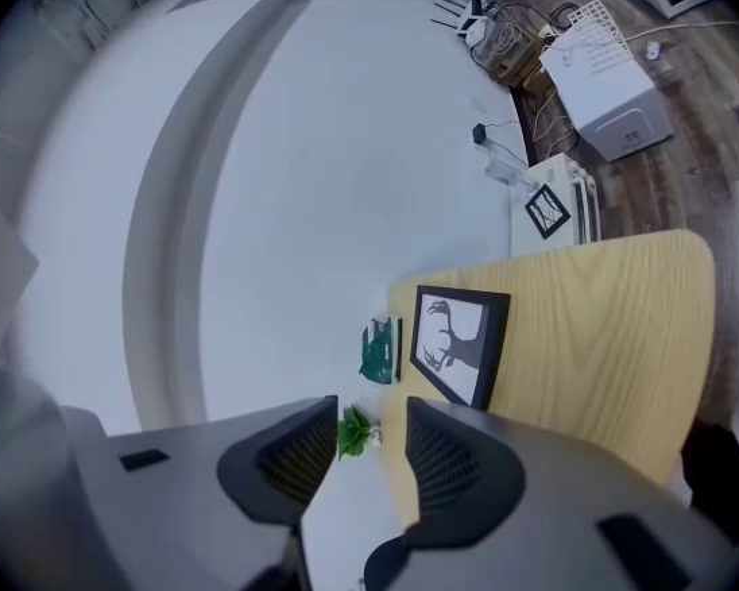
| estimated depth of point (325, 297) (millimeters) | 587 |
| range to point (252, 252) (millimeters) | 546 |
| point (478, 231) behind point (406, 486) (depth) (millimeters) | 289 |
